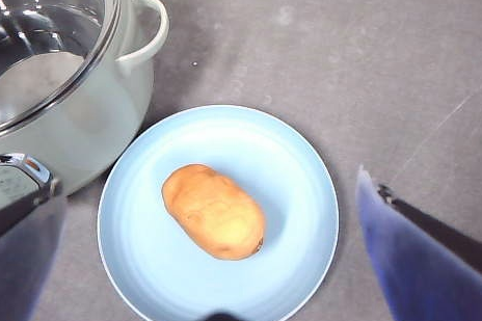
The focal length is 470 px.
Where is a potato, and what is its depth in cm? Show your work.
Position in the image: (213, 211)
Edge pixels: (174, 170), (256, 252)
Apparent span = sqrt((256 - 174)^2 + (252 - 170)^2) = 116 px
Physical span ≈ 9.1 cm
Depth = focal length * physical span / apparent span = 470 * 9.1 / 116 = 36.9 cm
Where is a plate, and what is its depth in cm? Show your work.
Position in the image: (289, 167)
Edge pixels: (96, 225), (338, 213)
Apparent span = sqrt((338 - 96)^2 + (225 - 213)^2) = 242 px
Physical span ≈ 20.0 cm
Depth = focal length * physical span / apparent span = 470 * 20.0 / 242 = 38.8 cm
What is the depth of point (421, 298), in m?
0.101
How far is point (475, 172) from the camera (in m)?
0.407
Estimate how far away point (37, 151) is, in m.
0.346
